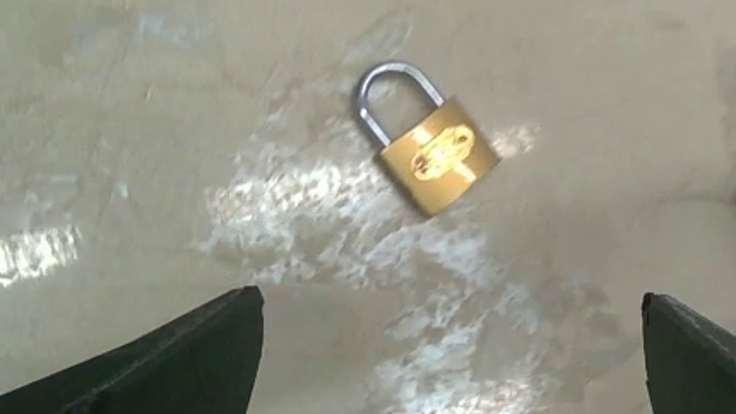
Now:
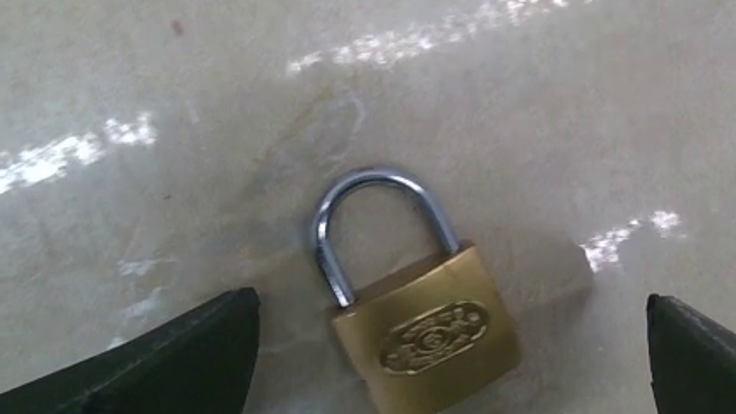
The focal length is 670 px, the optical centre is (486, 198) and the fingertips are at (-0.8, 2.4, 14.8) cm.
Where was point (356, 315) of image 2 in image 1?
[393, 147]
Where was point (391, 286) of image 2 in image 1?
[410, 129]
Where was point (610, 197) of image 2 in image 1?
[548, 101]
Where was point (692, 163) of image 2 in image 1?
[597, 89]
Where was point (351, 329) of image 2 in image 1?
[391, 153]
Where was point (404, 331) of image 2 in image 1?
[425, 149]
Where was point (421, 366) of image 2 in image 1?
[435, 171]
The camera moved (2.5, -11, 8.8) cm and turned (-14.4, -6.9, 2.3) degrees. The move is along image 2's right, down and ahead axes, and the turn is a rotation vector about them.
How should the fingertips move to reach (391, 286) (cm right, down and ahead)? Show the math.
In image 1: (410, 129)
Lens distortion: small
Corrected for the turn = (410, 129) rotated by (14.4, 6.9, -2.3) degrees = (483, -47)
Parallax in y = -47 - 286 = -333 px
Pixels from centre = -47 - 198 = -245 px
Depth = (focal length × move down - pixels from centre × move ahead) / parallax = (670 × (-11) - (-245) × 8.8) / (-333) = (-7370 - (-2156)) / (-333) = -5214 / (-333) = 15.7 cm
Right of the camera = (x - centre x) × depth / focal length = (391 - 486) × 15.7 / 670 = -2.2 cm
Down from the camera = (y - centre y) × depth / focal length = (286 - 198) × 15.7 / 670 = 2.1 cm
Offset = (right, down, depth) - fingertips = (-2.2, 2.1, 15.7) - (-0.8, 2.4, 14.8) = (-1.4, -0.3, 0.9) cm
Between the fingers? maybe
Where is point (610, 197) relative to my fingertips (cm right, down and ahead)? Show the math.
In image 1: (548, 101)
Lens distortion: small
Corrected for the turn = (548, 101) rotated by (14.4, 6.9, -2.3) degrees = (631, -90)
Parallax in y = -90 - 197 = -287 px
Pixels from centre = -90 - 198 = -288 px
Depth = (focal length × move down - pixels from centre × move ahead) / parallax = (670 × (-11) - (-288) × 8.8) / (-287) = (-7370 - (-2534.4)) / (-287) = -4835.6 / (-287) = 16.8 cm
Right of the camera = (x - centre x) × depth / focal length = (610 - 486) × 16.8 / 670 = 3.1 cm
Down from the camera = (y - centre y) × depth / focal length = (197 - 198) × 16.8 / 670 = 0.0 cm
Offset = (right, down, depth) - fingertips = (3.1, 0.0, 16.8) - (-0.8, 2.4, 14.8) = (3.9, -2.4, 2.0) cm
Between the fingers? no
